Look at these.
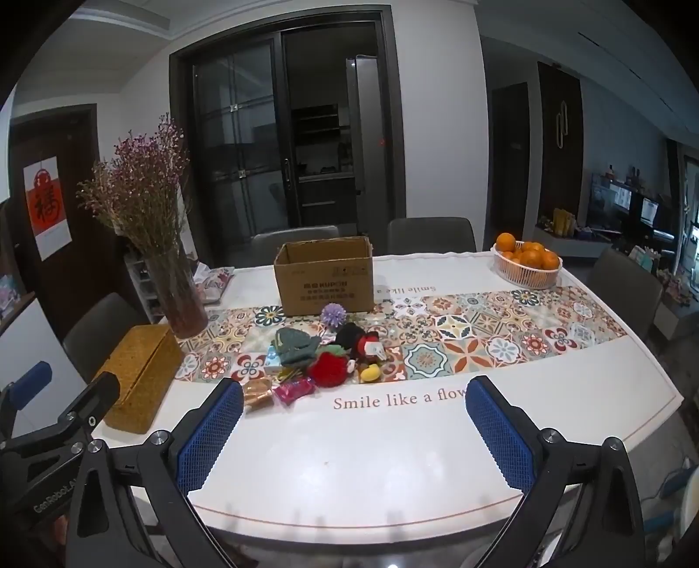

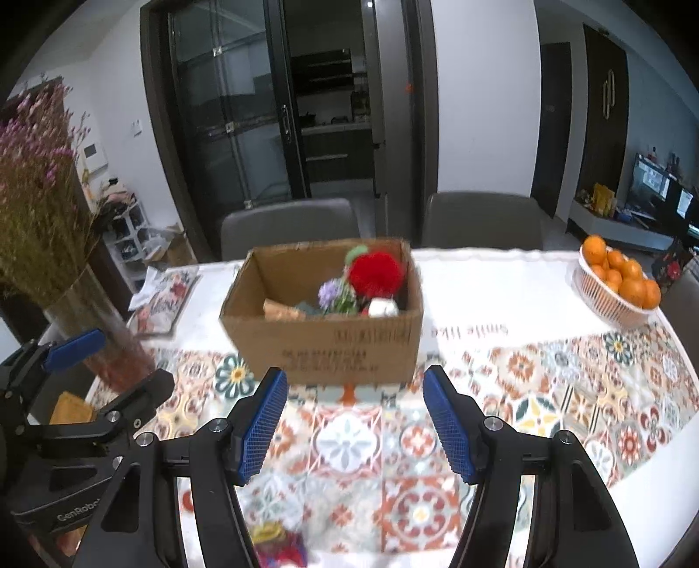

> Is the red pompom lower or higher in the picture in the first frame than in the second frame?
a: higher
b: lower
b
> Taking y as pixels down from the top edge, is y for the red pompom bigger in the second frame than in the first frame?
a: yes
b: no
b
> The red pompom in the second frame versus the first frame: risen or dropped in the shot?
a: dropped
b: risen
b
